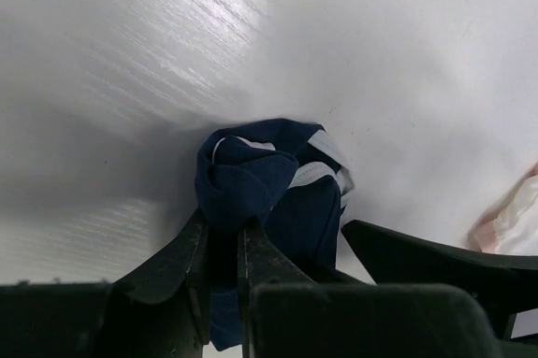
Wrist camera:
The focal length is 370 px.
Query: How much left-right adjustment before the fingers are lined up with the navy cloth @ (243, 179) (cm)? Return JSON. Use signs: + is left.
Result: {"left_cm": -0.7}
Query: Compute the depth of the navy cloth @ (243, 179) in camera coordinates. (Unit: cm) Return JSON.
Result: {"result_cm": 12.7}
